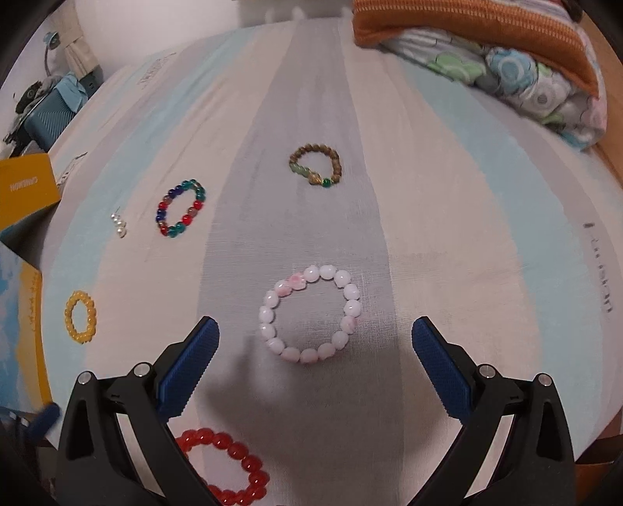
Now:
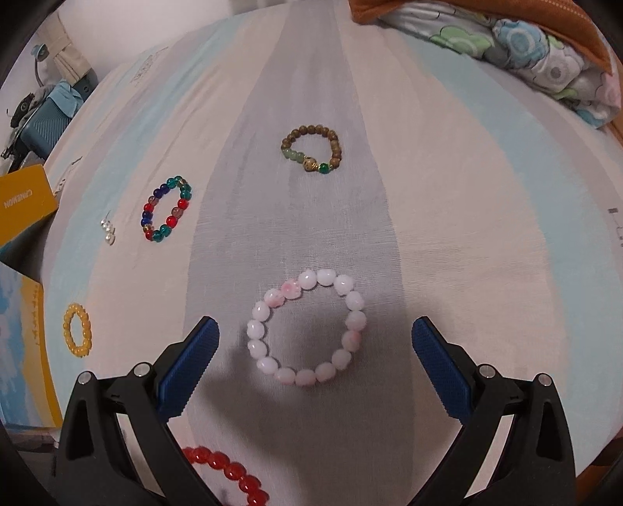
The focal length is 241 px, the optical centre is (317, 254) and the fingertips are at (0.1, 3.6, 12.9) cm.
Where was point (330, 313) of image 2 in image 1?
[330, 302]
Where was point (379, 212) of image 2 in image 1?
[373, 222]
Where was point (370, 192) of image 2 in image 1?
[366, 206]
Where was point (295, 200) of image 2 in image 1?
[302, 208]
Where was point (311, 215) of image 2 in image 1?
[315, 221]
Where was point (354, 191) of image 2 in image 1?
[352, 203]
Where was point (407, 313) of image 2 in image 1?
[395, 304]
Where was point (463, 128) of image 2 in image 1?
[450, 153]
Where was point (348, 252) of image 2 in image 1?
[347, 253]
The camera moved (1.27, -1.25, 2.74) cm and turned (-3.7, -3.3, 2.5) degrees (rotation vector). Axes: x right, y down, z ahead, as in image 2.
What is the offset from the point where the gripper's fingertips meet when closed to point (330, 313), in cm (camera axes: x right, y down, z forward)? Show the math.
Same point in image 1: (330, 302)
Lens distortion: small
With the camera's turn undone = (330, 302) rotated by (3.7, 3.3, -2.5) degrees = (346, 285)
Disparity in y = 285 - 313 = -28 px
Pixels from centre = 285 - 254 = 31 px
Depth = (focal length × move down - pixels from centre × move ahead) / disparity = (241 × (-1.25) - 31 × 2.74) / (-28) = (-301.25 - 84.94) / (-28) = -386.19 / (-28) = 13.8 cm
Right of the camera = (x - centre x) × depth / focal length = (330 - 317) × 13.8 / 241 = 0.7 cm
Down from the camera = (y - centre y) × depth / focal length = (313 - 254) × 13.8 / 241 = 3.4 cm
From the fingertips = (right, down, depth) - fingertips = (0.7, 3.4, 13.8) - (0.1, 3.6, 12.9) = (0.6, -0.2, 0.9) cm
Between the fingers? maybe
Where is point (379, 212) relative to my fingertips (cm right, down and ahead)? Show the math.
Same point in image 1: (373, 222)
Lens distortion: small
With the camera's turn undone = (373, 222) rotated by (3.7, 3.3, -2.5) degrees = (387, 203)
Disparity in y = 203 - 212 = -9 px, too small to triangulate
Depth by eye ≈ 16.4 cm
Right of the camera = (x - centre x) × depth / focal length = (379 - 317) × 16.4 / 241 = 4.2 cm
Down from the camera = (y - centre y) × depth / focal length = (212 - 254) × 16.4 / 241 = -2.9 cm
From the fingertips = (right, down, depth) - fingertips = (4.2, -2.9, 16.4) - (0.1, 3.6, 12.9) = (4.1, -6.5, 3.5) cm
Between the fingers? no
